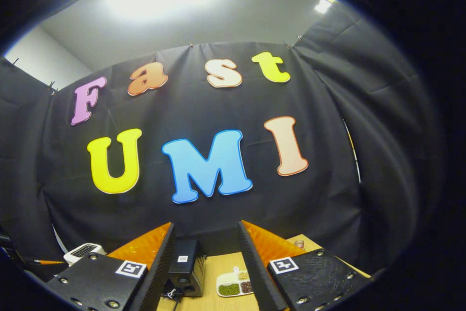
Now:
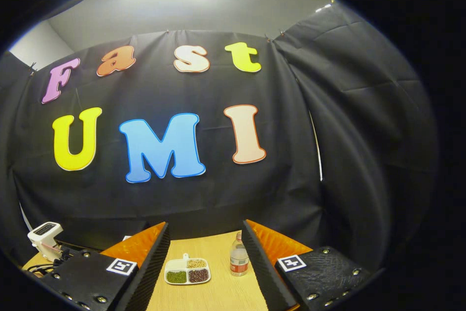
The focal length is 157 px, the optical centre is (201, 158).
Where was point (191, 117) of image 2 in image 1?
[234, 134]
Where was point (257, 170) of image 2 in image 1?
[300, 180]
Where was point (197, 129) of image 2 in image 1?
[241, 146]
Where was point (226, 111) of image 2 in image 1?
[266, 125]
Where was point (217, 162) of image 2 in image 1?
[263, 176]
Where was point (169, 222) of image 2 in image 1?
[218, 238]
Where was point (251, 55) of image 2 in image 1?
[278, 64]
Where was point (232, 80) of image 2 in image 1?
[265, 92]
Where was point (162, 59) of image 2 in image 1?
[194, 75]
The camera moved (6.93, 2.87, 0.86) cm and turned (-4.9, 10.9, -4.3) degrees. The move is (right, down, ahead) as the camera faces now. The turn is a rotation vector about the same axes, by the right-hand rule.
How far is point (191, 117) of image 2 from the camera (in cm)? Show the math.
Same point in image 1: (234, 134)
Lens distortion: too large to triangulate
Depth ≈ 65.0 cm
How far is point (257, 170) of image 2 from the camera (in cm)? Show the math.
Same point in image 1: (300, 180)
Lens distortion: too large to triangulate
Depth ≈ 68.8 cm
